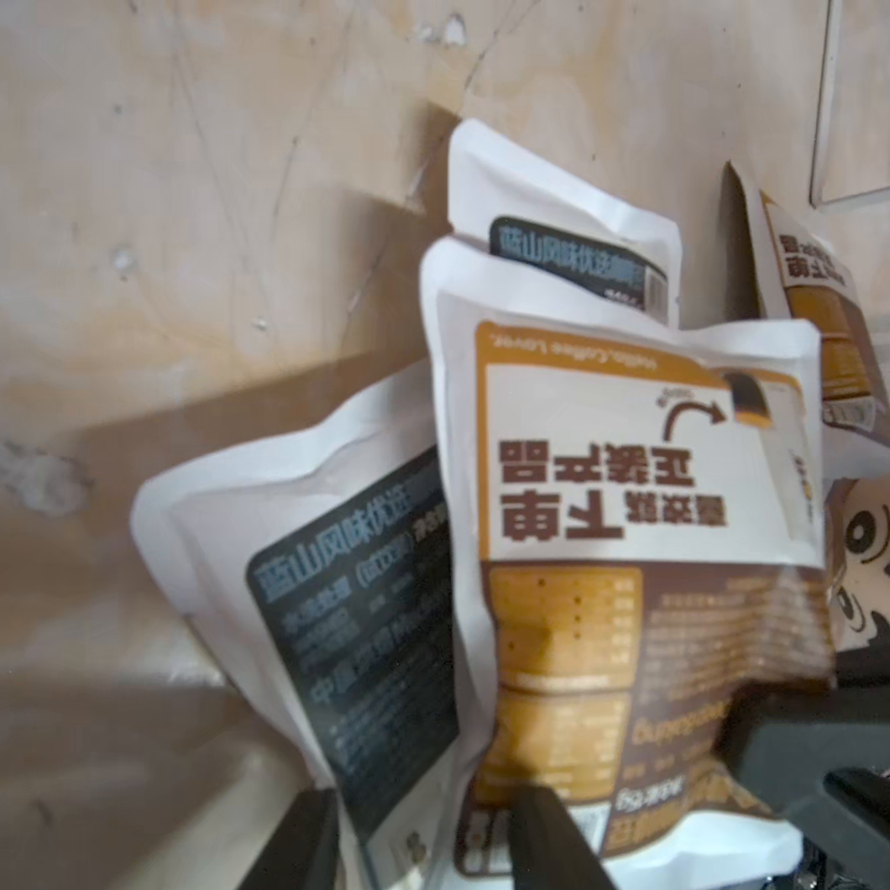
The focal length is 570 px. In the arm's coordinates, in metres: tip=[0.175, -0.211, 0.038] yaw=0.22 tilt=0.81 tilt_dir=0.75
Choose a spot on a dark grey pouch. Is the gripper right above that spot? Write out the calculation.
Dark grey pouch: at (348, 627)
Going straight down, the gripper lands at: (421, 818)
Offset right in the picture ≈ -0.005 m
Offset up in the picture ≈ 0.029 m
Picture right, in the arm's axes = (cos(yaw), sin(yaw)) = (cos(0.22), sin(0.22)) = (0.976, 0.218)
Picture up, in the arm's axes = (-sin(yaw), cos(yaw)) = (-0.218, 0.976)
Move = offset right × picture right + offset up × picture up = -0.005 × (0.976, 0.218) + 0.029 × (-0.218, 0.976) = (-0.011, 0.027) m
New position = tip + move = (0.175, -0.211) + (-0.011, 0.027) = (0.164, -0.184) m
Length of the move = √((-0.011)² + 0.027²) = 0.029 m
Lined up (within 0.02 m)? 0.029 ≥ 0.02, so no
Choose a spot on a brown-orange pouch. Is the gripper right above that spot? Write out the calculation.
Brown-orange pouch: at (609, 522)
Going straight down, the gripper lands at: (421, 818)
Offset right in the picture ≈ 0.028 m
Offset up in the picture ≈ 0.046 m
Picture right, in the arm's axes = (cos(yaw), sin(yaw)) = (cos(0.22), sin(0.22)) = (0.976, 0.218)
Picture up, in the arm's axes = (-sin(yaw), cos(yaw)) = (-0.218, 0.976)
Move = offset right × picture right + offset up × picture up = 0.028 × (0.976, 0.218) + 0.046 × (-0.218, 0.976) = (0.017, 0.051) m
New position = tip + move = (0.175, -0.211) + (0.017, 0.051) = (0.192, -0.160) m
Length of the move = √(0.017² + 0.051²) = 0.054 m
Lined up (within 0.02 m)? 0.054 ≥ 0.02, so no
